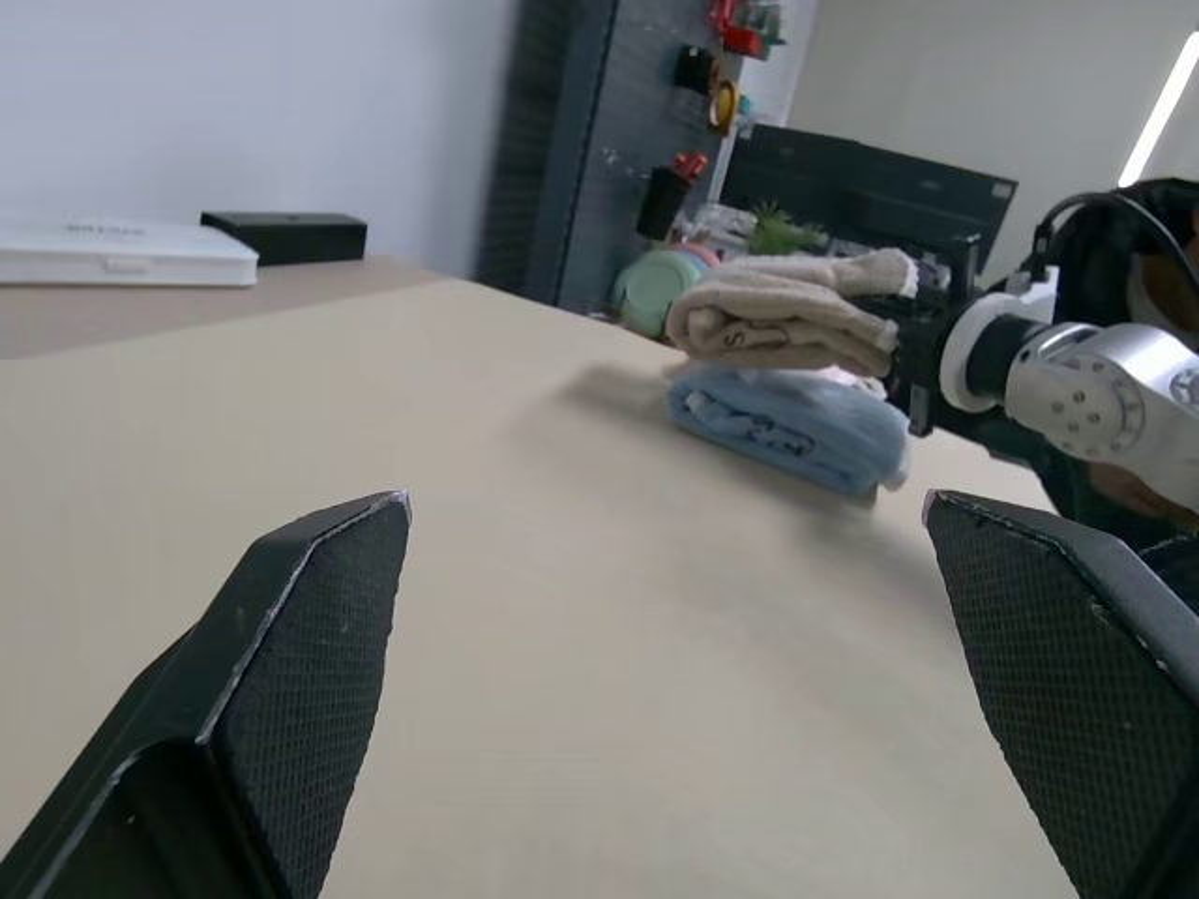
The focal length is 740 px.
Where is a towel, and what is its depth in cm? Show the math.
Location: (800, 422)
Opposite edges: (683, 372), (910, 465)
Size in the image = sqrt((910 - 683)^2 + (465 - 372)^2) = 245 px
Physical size ≈ 16.2 cm
Depth = focal length * physical size / size in the image = 740 * 16.2 / 245 = 48.9 cm
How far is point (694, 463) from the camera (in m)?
0.466
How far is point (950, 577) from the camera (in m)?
0.093
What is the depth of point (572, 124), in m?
1.062
